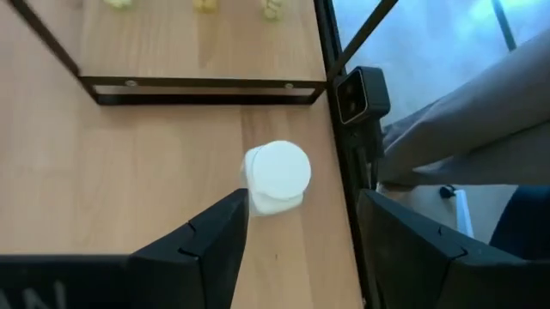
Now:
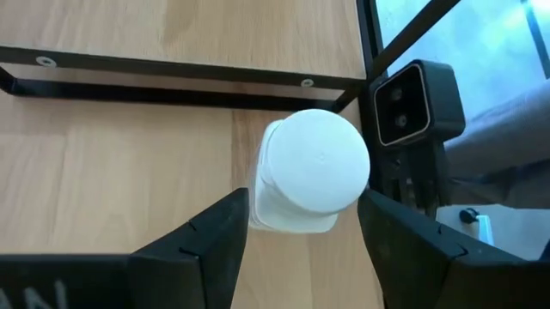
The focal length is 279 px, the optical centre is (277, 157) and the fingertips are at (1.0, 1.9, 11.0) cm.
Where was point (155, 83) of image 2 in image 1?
[193, 91]
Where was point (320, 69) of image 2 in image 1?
[296, 74]
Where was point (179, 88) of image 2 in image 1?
[206, 93]
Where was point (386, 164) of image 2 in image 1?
[347, 136]
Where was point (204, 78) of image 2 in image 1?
[225, 87]
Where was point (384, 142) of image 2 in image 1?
[343, 121]
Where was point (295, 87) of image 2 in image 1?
[282, 89]
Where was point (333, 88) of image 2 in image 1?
[306, 87]
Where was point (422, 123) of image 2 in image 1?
[363, 107]
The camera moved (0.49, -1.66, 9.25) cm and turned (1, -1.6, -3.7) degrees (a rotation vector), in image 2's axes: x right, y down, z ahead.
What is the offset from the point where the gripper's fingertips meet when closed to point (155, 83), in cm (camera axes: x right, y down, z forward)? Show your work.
Same point in image 1: (193, 91)
Lens distortion: small
Without the rotation = (193, 91) rotated by (-1, 1.6, 3.7) degrees = (206, 92)
Disparity in x = 206 − 155 = 51 px
Pixels from centre = 206 − 277 = -71 px
Depth = (focal length × move right − pixels from centre × move ahead) ÷ disparity = (279 × 0.49 − (-71) × 9.25) ÷ 51 = (136.71 − (-656.75)) ÷ 51 = 793.46 ÷ 51 = 15.6 cm
Right of the camera = (x − centre x) × depth ÷ focal length = (155 − 277) × 15.6 ÷ 279 = -6.8 cm
Down from the camera = (y − centre y) × depth ÷ focal length = (83 − 157) × 15.6 ÷ 279 = -4.1 cm
From the fingertips = (right, down, depth) − fingertips = (-6.8, -4.1, 15.6) − (1.0, 1.9, 11.0) = (-7.8, -6.0, 4.6) cm
Would closing now pinch that exact spot? no
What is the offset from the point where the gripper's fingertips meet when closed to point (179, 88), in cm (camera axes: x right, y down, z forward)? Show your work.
Same point in image 1: (206, 93)
Lens distortion: small
Without the rotation = (206, 93) rotated by (-1, 1.6, 3.7) degrees = (219, 94)
Disparity in x = 219 − 179 = 40 px
Pixels from centre = 219 − 277 = -58 px
Depth = (focal length × move right − pixels from centre × move ahead) ÷ disparity = (279 × 0.49 − (-58) × 9.25) ÷ 40 = (136.71 − (-536.5)) ÷ 40 = 673.21 ÷ 40 = 16.8 cm
Right of the camera = (x − centre x) × depth ÷ focal length = (179 − 277) × 16.8 ÷ 279 = -5.9 cm
Down from the camera = (y − centre y) × depth ÷ focal length = (88 − 157) × 16.8 ÷ 279 = -4.2 cm
From the fingertips = (right, down, depth) − fingertips = (-5.9, -4.2, 16.8) − (1.0, 1.9, 11.0) = (-6.9, -6.1, 5.8) cm
Would closing now pinch that exact spot? no
